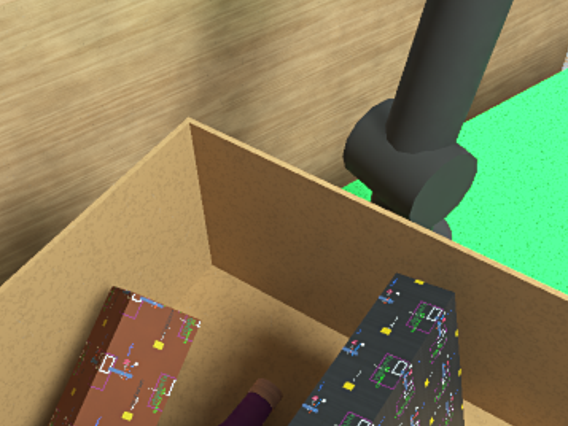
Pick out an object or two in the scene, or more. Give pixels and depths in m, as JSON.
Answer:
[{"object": "box", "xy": [105, 417], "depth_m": 0.641}]

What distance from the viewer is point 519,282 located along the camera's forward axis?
60.0 centimetres

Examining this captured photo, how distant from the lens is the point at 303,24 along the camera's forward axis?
1.162m

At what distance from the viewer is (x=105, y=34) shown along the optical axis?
97.8 centimetres

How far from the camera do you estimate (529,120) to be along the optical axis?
1.038m

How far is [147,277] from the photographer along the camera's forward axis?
2.540 feet

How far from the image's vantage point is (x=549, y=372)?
2.145ft

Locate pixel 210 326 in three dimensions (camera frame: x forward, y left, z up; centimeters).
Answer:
(83.1, 7.8, -12.2)

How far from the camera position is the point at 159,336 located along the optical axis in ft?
2.168

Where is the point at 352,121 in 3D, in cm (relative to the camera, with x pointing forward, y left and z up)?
(138.8, -12.3, 16.4)

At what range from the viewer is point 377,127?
75.9 centimetres
